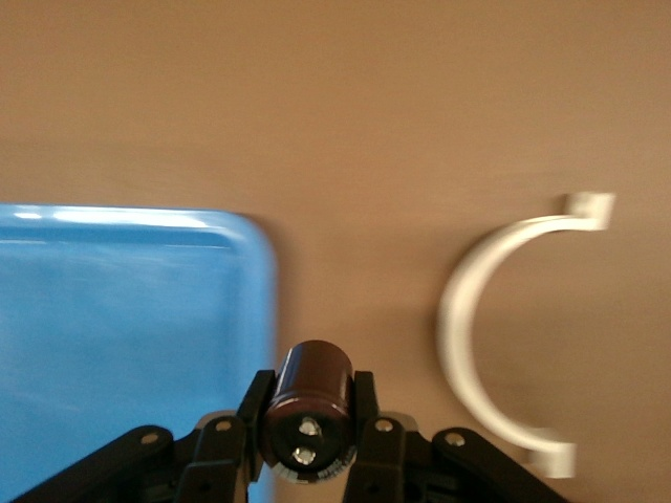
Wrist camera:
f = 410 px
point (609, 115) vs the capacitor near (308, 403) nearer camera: capacitor near (308, 403)
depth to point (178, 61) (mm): 270
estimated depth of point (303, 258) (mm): 282
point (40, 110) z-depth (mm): 268
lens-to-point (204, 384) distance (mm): 283
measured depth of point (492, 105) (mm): 281
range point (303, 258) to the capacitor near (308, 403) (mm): 169
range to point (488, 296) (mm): 289
